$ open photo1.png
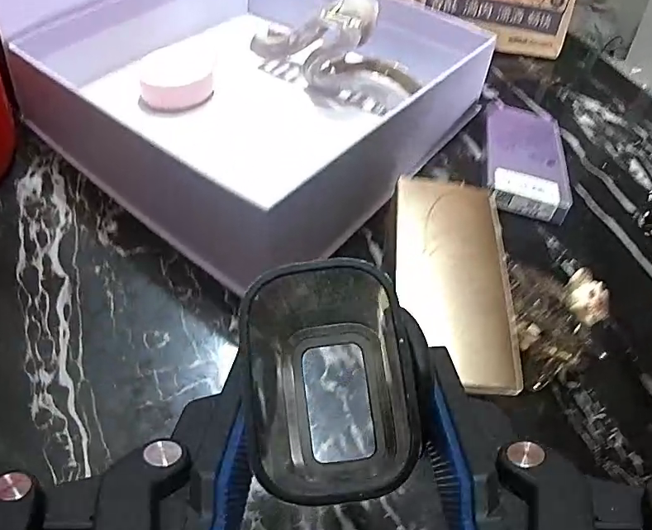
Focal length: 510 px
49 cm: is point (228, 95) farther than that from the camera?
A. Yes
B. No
B
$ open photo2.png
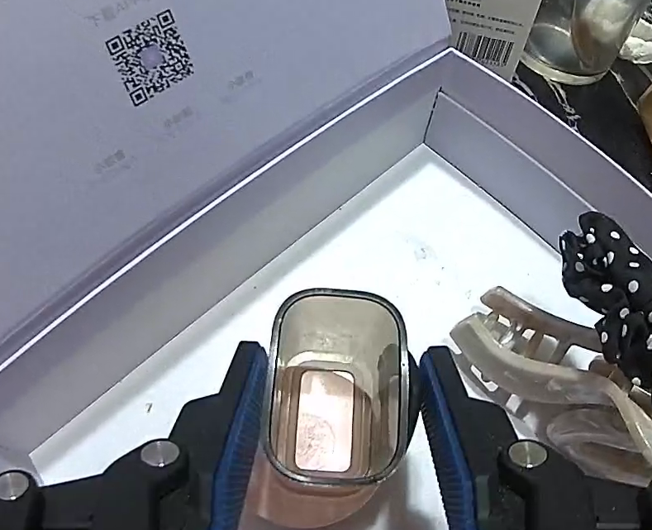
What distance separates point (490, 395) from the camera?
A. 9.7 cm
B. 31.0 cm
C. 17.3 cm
C
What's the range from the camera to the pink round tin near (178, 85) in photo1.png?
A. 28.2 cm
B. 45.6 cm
A
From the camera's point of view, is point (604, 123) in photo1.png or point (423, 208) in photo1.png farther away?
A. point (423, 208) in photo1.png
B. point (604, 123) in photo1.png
B
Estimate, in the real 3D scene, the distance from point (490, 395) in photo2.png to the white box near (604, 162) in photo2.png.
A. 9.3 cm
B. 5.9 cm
A
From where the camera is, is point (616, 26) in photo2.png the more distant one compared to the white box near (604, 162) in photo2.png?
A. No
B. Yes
B
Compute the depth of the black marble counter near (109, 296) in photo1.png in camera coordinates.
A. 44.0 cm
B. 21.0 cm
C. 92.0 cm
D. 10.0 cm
B
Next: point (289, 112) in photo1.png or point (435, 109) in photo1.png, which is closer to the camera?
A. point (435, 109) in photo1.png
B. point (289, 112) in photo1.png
A
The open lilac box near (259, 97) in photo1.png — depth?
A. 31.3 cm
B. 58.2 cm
A
